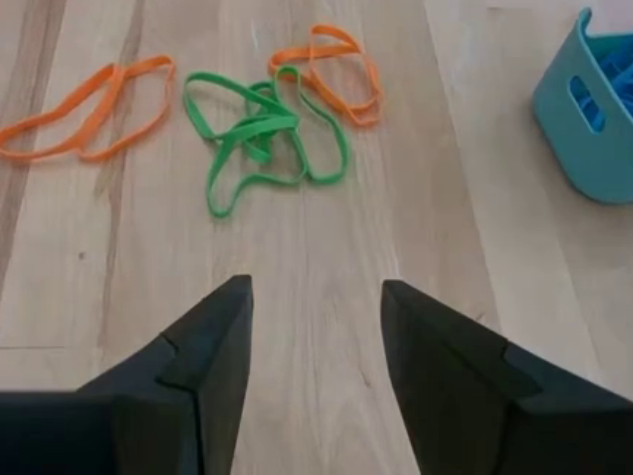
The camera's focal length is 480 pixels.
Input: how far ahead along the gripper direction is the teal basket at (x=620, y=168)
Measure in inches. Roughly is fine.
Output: around 5 inches
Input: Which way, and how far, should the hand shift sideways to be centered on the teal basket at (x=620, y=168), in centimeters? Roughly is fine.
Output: 16 centimeters right
